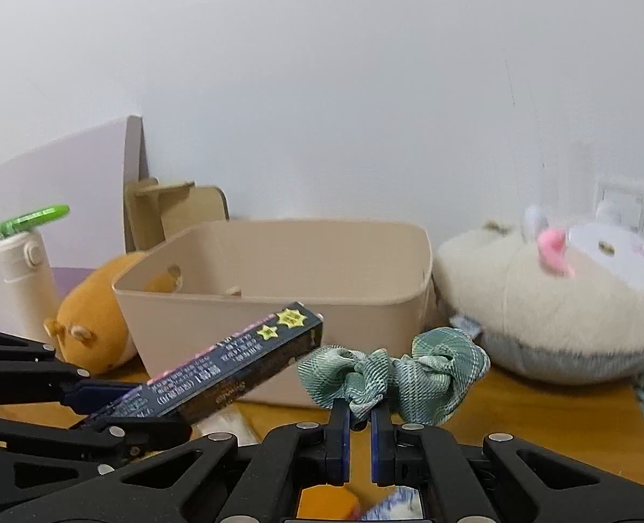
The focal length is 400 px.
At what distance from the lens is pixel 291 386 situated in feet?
1.067

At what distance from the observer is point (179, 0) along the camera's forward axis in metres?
0.585

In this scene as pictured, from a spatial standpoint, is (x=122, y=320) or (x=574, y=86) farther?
(x=574, y=86)

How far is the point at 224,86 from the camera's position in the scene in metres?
0.622

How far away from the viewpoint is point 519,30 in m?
0.444

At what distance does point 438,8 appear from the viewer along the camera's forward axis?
0.472 meters

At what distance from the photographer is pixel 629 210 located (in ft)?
1.520

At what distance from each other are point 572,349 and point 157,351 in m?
0.365

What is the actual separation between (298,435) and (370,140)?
541 mm

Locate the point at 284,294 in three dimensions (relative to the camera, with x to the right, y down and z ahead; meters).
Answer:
(-0.048, 0.041, 0.513)

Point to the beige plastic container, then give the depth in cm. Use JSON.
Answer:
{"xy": [276, 283], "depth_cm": 51.0}

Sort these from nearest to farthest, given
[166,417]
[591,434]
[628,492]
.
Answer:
[628,492], [166,417], [591,434]

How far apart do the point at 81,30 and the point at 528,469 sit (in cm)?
101.4

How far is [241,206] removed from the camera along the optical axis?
0.693 m

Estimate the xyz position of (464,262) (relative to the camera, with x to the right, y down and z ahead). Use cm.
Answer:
(14.3, -0.2, 39.1)

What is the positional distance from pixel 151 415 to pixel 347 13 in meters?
0.571

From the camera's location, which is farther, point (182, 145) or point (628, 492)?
point (182, 145)

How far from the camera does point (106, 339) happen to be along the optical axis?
373 mm
